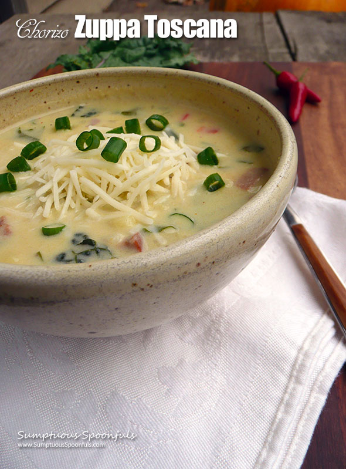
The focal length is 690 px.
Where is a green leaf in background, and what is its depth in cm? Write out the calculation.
Pixel: (129, 53)
Edge pixels: (47, 67), (192, 53)
Size in pixels = √((192 − 47)² + (67 − 53)²) = 146 px
Actual size ≈ 11.7 cm
Distance from the camera = focal length × actual size ÷ size in pixels = 690 × 11.7 ÷ 146 = 55.3 cm
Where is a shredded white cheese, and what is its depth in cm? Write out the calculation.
Pixel: (109, 179)
Edge pixels: (24, 186), (196, 169)
Size in pixels = √((196 − 24)² + (186 − 169)²) = 173 px
Actual size ≈ 8.2 cm
Distance from the camera = focal length × actual size ÷ size in pixels = 690 × 8.2 ÷ 173 = 32.7 cm
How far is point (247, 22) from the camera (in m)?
0.708
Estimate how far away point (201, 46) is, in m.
0.632
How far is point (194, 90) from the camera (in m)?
0.393
